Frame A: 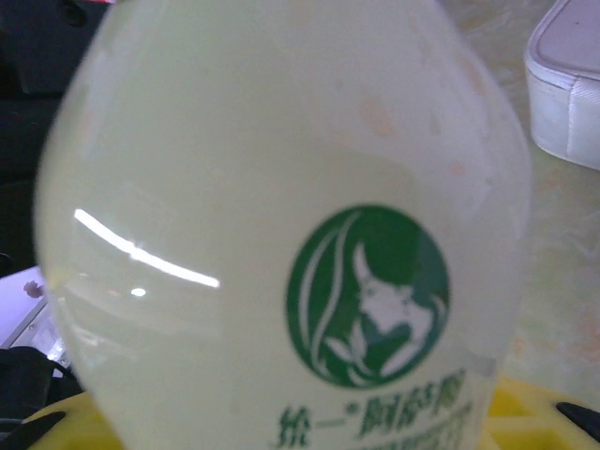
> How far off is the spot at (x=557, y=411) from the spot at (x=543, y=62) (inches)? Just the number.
11.1
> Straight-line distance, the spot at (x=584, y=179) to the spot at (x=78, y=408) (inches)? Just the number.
14.3
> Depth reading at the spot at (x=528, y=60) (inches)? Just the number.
10.6
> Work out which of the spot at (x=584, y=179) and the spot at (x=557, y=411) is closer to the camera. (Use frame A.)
spot at (x=557, y=411)
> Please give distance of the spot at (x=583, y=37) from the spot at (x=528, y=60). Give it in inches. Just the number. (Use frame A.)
1.3
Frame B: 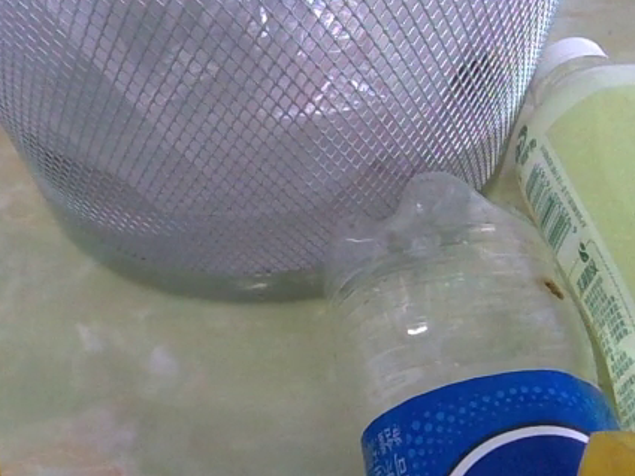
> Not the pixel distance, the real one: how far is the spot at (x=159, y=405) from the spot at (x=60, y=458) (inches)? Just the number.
1.3
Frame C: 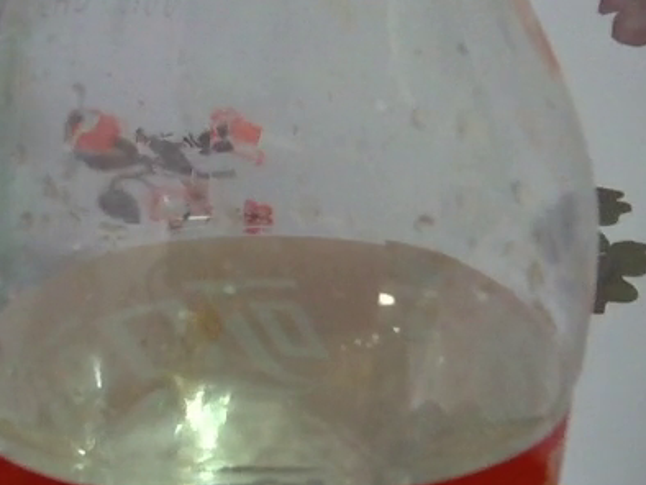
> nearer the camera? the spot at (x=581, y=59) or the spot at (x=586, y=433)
spot at (x=581, y=59)
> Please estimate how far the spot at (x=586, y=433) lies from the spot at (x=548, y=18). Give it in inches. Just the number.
8.8
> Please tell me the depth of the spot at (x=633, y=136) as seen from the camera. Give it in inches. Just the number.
11.4
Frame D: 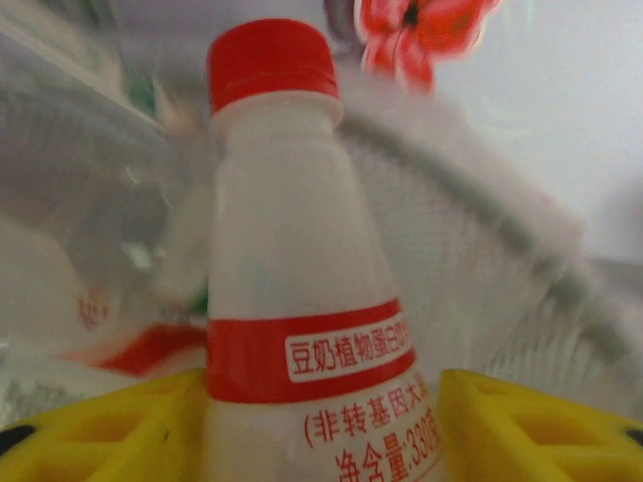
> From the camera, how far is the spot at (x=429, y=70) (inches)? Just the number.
9.3
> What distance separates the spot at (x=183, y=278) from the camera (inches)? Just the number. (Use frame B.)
8.1
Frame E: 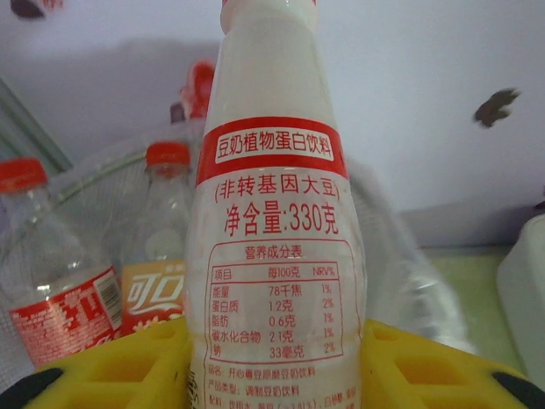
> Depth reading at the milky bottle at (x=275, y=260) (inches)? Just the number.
2.8
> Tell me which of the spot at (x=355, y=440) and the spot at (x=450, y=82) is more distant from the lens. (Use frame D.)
spot at (x=450, y=82)
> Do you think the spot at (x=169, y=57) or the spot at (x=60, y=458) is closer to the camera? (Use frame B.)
spot at (x=169, y=57)
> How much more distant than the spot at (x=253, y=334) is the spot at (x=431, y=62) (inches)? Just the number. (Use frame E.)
8.7
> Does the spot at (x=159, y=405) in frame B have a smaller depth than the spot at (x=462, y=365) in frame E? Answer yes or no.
no
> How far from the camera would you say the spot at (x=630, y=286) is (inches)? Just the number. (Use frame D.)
14.3
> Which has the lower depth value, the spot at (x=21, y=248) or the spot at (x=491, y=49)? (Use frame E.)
spot at (x=21, y=248)
